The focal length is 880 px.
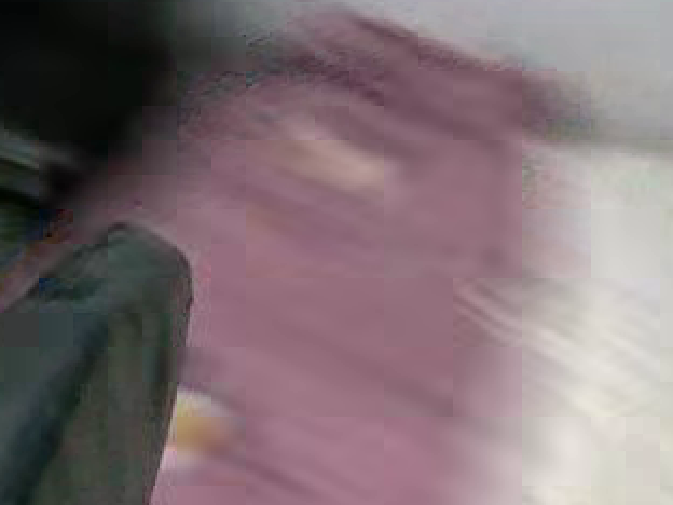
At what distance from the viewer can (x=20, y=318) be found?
0.077 metres

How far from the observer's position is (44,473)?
63mm

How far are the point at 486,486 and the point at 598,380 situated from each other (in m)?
0.172

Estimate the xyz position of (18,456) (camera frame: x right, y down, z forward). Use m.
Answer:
(-0.022, 0.014, 0.062)

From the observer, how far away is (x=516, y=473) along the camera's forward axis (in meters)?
0.617

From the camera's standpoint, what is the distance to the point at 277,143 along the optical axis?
0.992 m

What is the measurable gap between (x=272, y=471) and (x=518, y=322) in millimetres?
318

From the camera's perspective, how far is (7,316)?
0.077 metres

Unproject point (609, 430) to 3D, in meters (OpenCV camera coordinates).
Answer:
(0.210, 0.137, 0.668)

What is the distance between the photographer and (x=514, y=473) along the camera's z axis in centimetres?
61.7

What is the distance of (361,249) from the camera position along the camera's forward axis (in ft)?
2.703

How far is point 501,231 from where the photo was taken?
0.874 m

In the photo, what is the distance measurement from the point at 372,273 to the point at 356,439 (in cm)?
22.6

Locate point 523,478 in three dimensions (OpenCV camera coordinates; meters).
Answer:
(0.132, 0.158, 0.615)

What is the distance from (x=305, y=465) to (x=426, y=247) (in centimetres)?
32.1

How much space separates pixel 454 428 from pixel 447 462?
3.6 centimetres

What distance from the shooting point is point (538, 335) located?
0.777m
